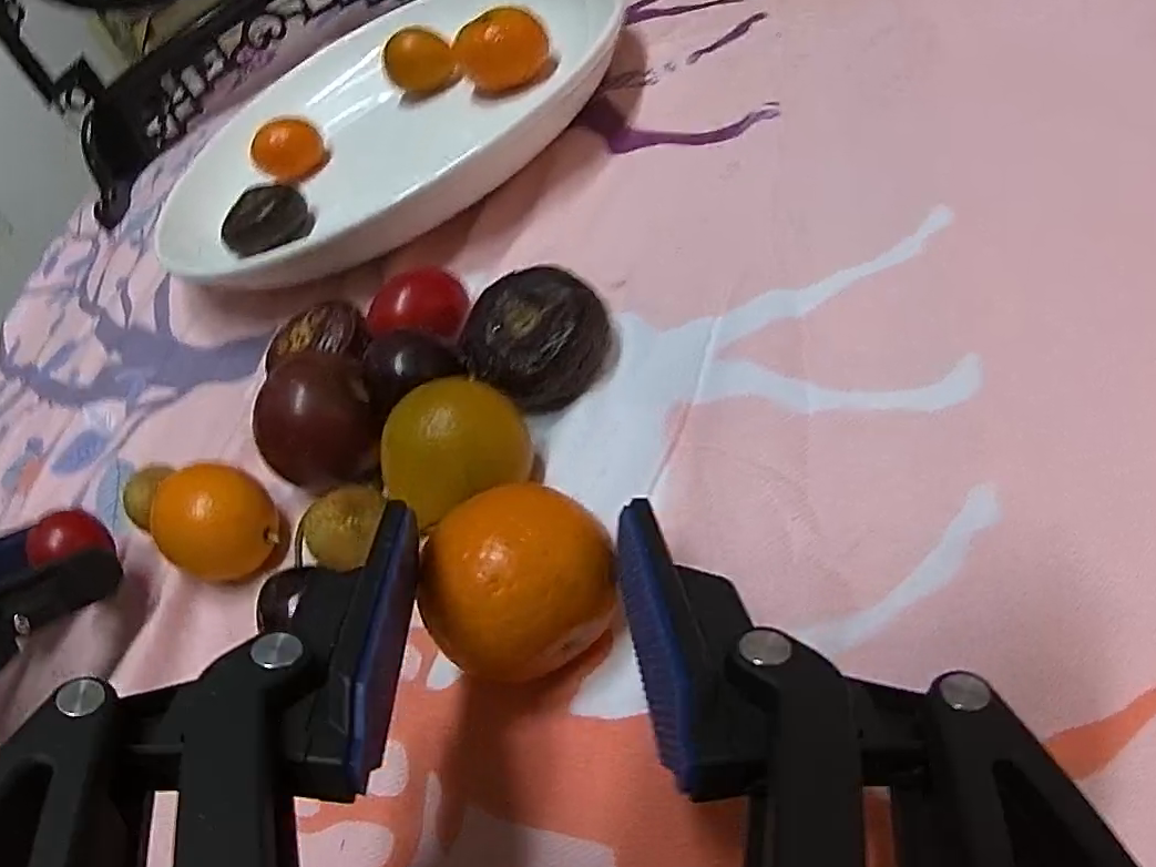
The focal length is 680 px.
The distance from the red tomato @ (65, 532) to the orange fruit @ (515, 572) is 165 mm.
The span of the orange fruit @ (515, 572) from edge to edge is 38 mm.
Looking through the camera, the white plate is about 304 mm away.
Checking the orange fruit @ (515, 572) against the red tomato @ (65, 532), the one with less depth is the orange fruit.
